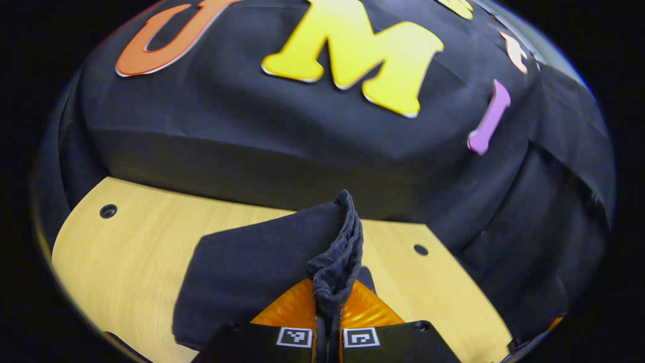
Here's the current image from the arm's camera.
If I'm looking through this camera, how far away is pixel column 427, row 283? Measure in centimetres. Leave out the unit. 40.5
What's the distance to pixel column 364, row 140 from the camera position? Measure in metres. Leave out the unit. 0.402
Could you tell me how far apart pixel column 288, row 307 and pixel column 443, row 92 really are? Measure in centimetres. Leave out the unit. 52.4
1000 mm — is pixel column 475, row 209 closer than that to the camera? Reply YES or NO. YES
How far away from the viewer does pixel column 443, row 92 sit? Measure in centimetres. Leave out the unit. 35.8
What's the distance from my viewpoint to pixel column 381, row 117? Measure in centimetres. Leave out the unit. 37.8
